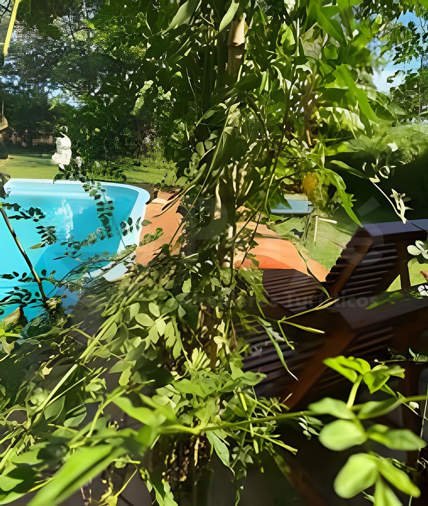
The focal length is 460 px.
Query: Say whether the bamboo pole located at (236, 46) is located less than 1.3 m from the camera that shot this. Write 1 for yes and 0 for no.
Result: 0
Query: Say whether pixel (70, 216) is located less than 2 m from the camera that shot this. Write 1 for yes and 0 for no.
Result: 0
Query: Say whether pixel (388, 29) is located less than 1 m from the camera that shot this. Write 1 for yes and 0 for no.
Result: 0
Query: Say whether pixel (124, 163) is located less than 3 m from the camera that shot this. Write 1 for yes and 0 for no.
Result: 1
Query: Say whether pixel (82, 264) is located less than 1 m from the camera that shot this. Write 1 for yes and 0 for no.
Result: 0
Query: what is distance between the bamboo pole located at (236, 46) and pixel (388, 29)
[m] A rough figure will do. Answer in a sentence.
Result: Measured in 3D, the distance from the bamboo pole located at (236, 46) to pixel (388, 29) is 0.82 m.
